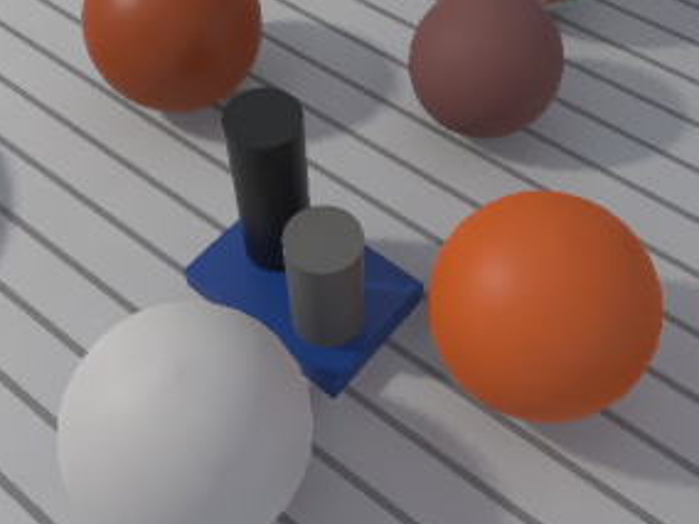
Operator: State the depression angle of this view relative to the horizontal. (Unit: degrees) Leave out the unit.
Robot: 58
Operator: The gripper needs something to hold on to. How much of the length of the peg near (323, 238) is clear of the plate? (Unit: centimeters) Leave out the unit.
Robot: 4.4
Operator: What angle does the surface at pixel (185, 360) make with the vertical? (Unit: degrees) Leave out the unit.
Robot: 81
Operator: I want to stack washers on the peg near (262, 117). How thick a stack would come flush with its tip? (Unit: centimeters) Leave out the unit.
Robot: 6.4
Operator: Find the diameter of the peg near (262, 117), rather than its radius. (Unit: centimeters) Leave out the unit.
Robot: 2.3
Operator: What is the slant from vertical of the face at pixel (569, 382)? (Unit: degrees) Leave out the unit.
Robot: 23
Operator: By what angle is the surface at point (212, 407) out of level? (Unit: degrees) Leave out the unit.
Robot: 23
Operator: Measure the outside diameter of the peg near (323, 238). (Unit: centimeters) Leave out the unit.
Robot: 2.3
